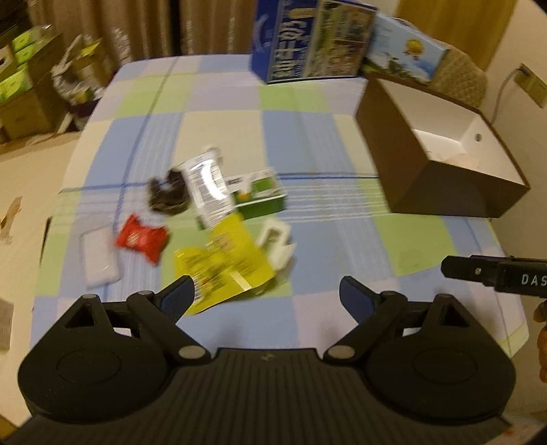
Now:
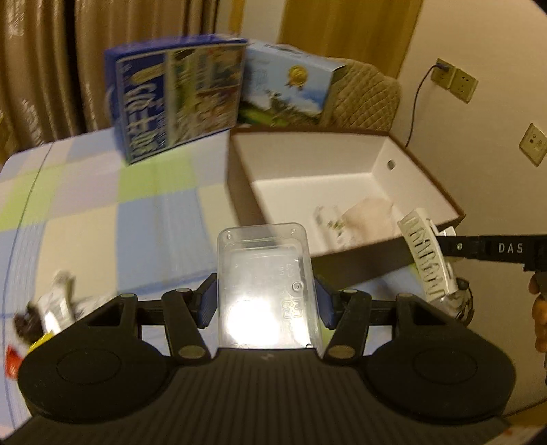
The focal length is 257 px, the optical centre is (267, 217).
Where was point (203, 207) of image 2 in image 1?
[338, 128]
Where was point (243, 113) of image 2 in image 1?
[362, 67]
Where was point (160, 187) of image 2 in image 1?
[299, 106]
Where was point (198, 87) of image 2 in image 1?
[336, 35]
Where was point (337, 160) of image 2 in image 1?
[439, 121]
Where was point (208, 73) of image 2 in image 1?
[345, 26]
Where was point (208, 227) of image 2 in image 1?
[344, 143]
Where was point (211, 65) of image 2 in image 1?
[349, 21]
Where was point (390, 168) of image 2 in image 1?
[477, 140]
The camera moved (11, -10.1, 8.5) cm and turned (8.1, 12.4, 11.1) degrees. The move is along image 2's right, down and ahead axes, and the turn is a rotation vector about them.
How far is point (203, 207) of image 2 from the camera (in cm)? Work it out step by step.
In image 1: (338, 128)
Lens distortion: too large to triangulate
Estimated depth ≈ 41.3 cm
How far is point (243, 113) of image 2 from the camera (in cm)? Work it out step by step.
In image 1: (362, 67)
Lens distortion: too large to triangulate
Estimated depth ≈ 60.8 cm
